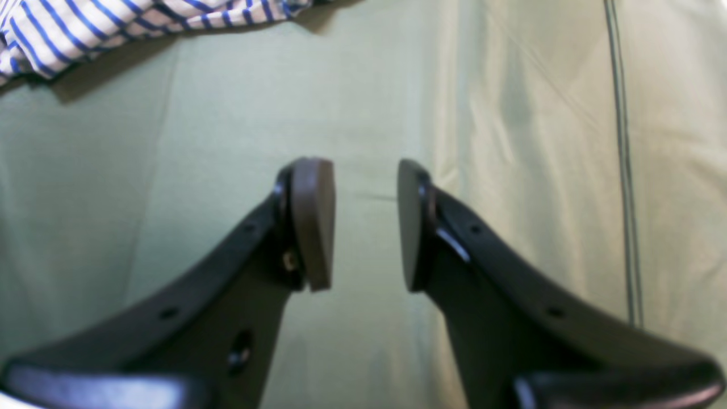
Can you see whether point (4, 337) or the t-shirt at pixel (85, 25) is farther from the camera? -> t-shirt at pixel (85, 25)
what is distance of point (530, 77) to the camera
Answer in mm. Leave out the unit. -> 264
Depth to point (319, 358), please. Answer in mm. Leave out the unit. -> 208
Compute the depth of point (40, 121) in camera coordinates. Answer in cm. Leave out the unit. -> 24.9
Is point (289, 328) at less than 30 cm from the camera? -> yes
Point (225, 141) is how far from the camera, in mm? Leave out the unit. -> 246
